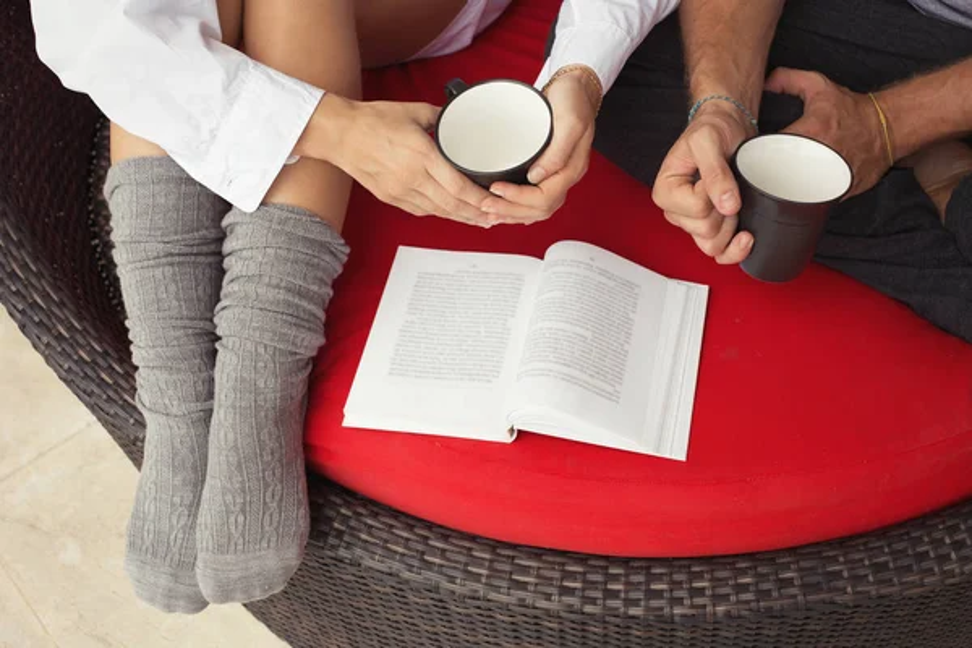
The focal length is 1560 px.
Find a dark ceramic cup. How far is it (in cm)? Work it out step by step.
Pixel: (786, 200)
Edge pixels: (771, 281), (797, 135)
Apparent span = sqrt((797 - 771)^2 + (281 - 135)^2) = 148 px
True span ≈ 11.1 cm
Depth = focal length * true span / apparent span = 1560 * 11.1 / 148 = 117.0 cm
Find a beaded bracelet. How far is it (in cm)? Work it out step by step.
Pixel: (724, 99)
Edge pixels: (695, 102), (758, 123)
Apparent span = sqrt((758 - 695)^2 + (123 - 102)^2) = 66 px
True span ≈ 5.5 cm
Depth = focal length * true span / apparent span = 1560 * 5.5 / 66 = 130.0 cm
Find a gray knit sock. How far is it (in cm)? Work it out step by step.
Pixel: (167, 362)
Edge pixels: (164, 157), (170, 611)
Apparent span = sqrt((170 - 164)^2 + (611 - 157)^2) = 454 px
True span ≈ 35.8 cm
Depth = focal length * true span / apparent span = 1560 * 35.8 / 454 = 123.0 cm
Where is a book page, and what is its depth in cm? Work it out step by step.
Pixel: (592, 339)
Edge pixels: (590, 441), (596, 248)
Apparent span = sqrt((596 - 590)^2 + (441 - 248)^2) = 193 px
True span ≈ 15.3 cm
Depth = focal length * true span / apparent span = 1560 * 15.3 / 193 = 123.7 cm
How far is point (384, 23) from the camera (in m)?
1.408
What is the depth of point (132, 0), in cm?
118.8
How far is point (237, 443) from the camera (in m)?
1.193
